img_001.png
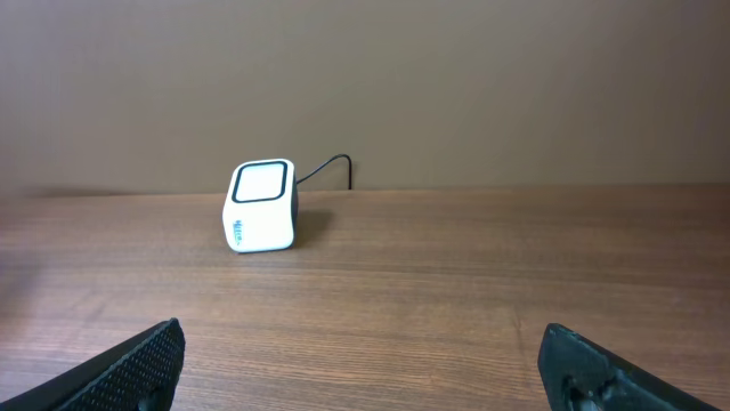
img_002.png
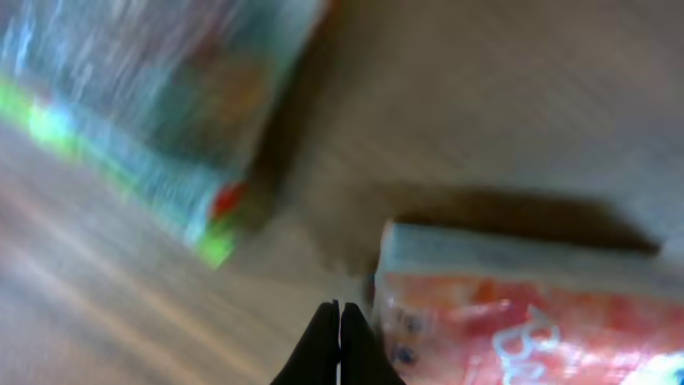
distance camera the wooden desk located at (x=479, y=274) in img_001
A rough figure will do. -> approx. 403 millimetres
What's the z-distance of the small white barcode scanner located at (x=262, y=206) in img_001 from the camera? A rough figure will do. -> approx. 471 millimetres
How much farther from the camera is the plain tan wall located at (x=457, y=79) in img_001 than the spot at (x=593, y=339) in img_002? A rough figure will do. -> 463 millimetres
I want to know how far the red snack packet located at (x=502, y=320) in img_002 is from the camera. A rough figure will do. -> approx. 74 millimetres
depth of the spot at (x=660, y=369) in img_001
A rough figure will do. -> approx. 282 millimetres
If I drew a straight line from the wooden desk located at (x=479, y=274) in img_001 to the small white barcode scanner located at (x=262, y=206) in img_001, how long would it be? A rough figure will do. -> approx. 273 millimetres
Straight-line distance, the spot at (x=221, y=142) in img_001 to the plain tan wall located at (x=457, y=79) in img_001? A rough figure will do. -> approx. 405 millimetres
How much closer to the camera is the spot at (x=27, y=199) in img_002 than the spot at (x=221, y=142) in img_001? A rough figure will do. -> 526 millimetres
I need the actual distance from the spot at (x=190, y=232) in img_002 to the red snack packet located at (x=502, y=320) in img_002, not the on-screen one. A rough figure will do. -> approx. 75 millimetres
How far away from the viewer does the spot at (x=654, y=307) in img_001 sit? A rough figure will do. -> approx. 338 millimetres
